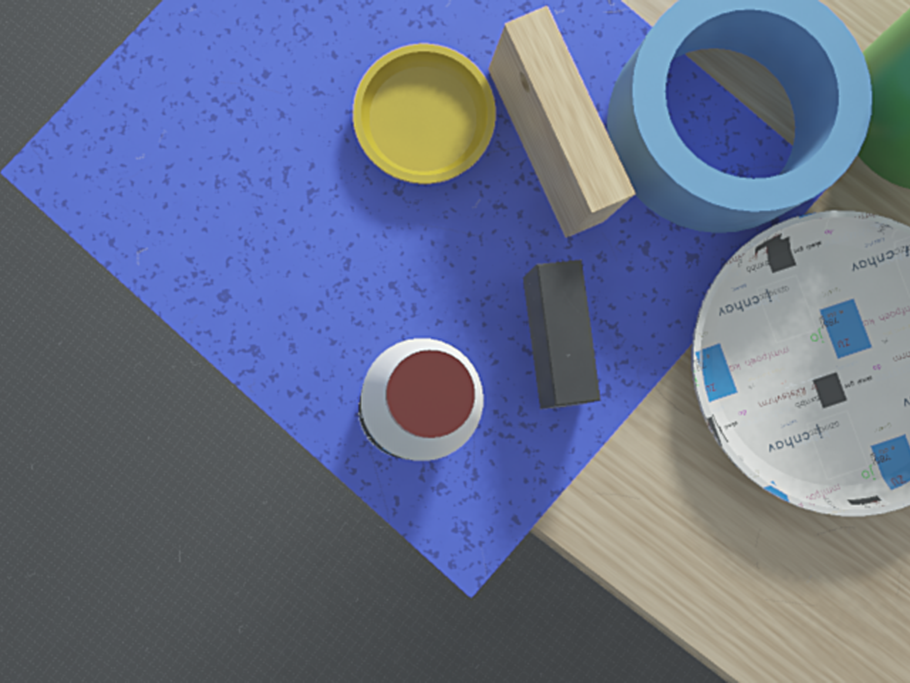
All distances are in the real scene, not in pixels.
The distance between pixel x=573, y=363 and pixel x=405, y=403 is 14 centimeters.
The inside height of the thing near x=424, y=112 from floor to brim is 1 centimeter.
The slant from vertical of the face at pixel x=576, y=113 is 90°.
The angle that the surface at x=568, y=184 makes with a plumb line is 0°.
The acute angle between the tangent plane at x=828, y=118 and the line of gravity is 0°.
